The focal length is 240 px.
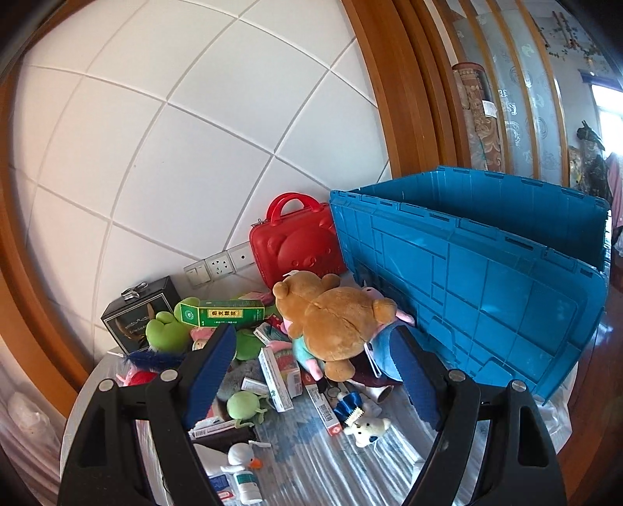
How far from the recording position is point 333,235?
2.300 feet

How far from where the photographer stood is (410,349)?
9.0cm

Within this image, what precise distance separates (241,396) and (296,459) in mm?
155

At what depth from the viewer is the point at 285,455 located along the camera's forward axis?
303mm

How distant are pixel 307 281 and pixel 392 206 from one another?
0.18 metres

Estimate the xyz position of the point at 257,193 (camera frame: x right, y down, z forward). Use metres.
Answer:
(-0.173, -0.228, 0.747)

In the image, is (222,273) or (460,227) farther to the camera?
(222,273)

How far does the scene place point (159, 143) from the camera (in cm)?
56.2

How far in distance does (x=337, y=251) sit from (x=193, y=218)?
18.39 inches

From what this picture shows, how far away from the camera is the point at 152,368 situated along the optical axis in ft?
1.50

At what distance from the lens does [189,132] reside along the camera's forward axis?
59.1cm

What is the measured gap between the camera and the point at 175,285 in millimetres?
725

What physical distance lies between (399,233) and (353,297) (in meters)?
0.12

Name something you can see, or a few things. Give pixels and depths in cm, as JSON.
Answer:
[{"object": "red case", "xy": [300, 245], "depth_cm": 67.7}, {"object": "table", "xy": [311, 459], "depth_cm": 29.0}, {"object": "green plush frog", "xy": [167, 331], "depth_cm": 52.8}]

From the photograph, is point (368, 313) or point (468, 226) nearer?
point (468, 226)

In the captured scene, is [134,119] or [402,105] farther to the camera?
[402,105]

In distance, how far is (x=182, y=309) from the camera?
0.48m

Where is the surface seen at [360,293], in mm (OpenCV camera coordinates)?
(75, 45, 352)
